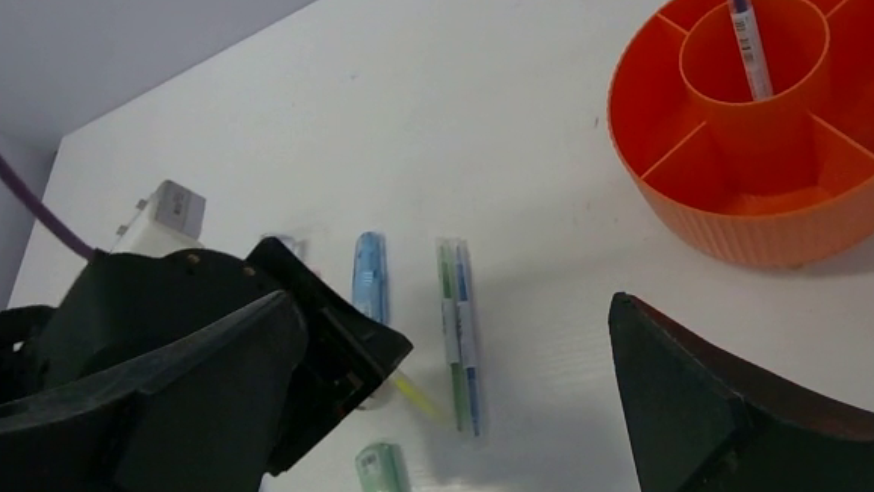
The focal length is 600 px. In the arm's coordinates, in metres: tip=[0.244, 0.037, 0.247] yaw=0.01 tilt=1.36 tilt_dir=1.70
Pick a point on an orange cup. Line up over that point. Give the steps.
Orange cup: at (782, 180)
Where the gripper would land: (674, 426)
Error right in the image ≈ 0.082 m
Error up in the image ≈ 0.114 m
Image right, in the arm's axes = (cos(yaw), sin(yaw)) = (cos(0.01), sin(0.01)) = (1.000, 0.010)
Image up, in the arm's axes = (-sin(yaw), cos(yaw)) = (-0.010, 1.000)
Move = error right × image right + error up × image up = 0.082 × (1.000, 0.010) + 0.114 × (-0.010, 1.000) = (0.081, 0.115) m
Goal = tip + move = (0.244, 0.037) + (0.081, 0.115) = (0.325, 0.152) m
Length of the move = √(0.081² + 0.115²) = 0.141 m
Already lined up (within 0.02 m)? 0.141 ≥ 0.02, so no
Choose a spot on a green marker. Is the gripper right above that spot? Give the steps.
Green marker: at (446, 253)
Where the gripper would land: (674, 426)
Error right in the image ≈ -0.151 m
Error up in the image ≈ 0.137 m
Image right, in the arm's axes = (cos(yaw), sin(yaw)) = (cos(0.01), sin(0.01)) = (1.000, 0.010)
Image up, in the arm's axes = (-sin(yaw), cos(yaw)) = (-0.010, 1.000)
Move = error right × image right + error up × image up = -0.151 × (1.000, 0.010) + 0.137 × (-0.010, 1.000) = (-0.152, 0.135) m
Goal = tip + move = (0.244, 0.037) + (-0.152, 0.135) = (0.092, 0.172) m
Length of the move = √((-0.152)² + 0.135²) = 0.203 m
Lined up (within 0.02 m)? 0.203 ≥ 0.02, so no
